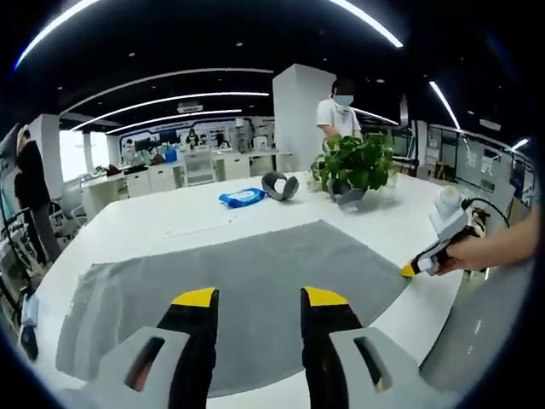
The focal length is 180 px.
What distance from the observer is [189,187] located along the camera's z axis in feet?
3.318

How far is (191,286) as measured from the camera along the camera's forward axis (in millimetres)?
294

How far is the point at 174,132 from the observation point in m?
5.131

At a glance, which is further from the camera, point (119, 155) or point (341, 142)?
point (119, 155)

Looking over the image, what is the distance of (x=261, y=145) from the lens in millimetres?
3650

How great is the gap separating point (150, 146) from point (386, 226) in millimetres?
6073

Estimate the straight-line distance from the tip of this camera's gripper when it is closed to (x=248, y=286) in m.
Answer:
0.201

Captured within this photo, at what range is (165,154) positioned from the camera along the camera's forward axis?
295.8 cm

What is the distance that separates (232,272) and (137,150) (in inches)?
238.31

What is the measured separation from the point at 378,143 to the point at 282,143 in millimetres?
3345

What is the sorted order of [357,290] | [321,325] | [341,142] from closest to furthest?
1. [321,325]
2. [357,290]
3. [341,142]

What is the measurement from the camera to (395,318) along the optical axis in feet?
0.622

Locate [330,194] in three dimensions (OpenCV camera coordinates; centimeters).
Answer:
(26.6, -5.2, 70.3)

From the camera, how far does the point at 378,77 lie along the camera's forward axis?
111.58 inches

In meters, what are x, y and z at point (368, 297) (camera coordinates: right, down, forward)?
(0.178, 0.156, 0.247)

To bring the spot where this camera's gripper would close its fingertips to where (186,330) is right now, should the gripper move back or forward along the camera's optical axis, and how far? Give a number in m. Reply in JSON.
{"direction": "back", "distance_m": 0.063}

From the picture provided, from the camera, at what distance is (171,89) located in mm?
3505

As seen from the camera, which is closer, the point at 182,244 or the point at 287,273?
the point at 287,273

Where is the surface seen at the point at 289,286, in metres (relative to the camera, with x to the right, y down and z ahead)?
(0.043, 0.140, 0.296)

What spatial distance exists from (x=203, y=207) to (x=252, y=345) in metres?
0.579

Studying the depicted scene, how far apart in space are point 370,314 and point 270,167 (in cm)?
418.7

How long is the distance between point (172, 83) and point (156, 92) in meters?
0.603

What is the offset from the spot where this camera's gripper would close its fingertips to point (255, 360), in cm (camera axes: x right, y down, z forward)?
(-1.0, 14.2, 4.1)

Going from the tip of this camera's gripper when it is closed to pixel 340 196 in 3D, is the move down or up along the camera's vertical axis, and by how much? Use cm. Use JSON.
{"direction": "up", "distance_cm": 9.6}

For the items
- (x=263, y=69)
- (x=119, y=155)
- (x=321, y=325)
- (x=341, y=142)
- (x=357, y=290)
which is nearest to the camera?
(x=321, y=325)

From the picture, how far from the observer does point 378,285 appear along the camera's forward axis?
0.882 feet

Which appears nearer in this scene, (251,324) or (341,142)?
(251,324)
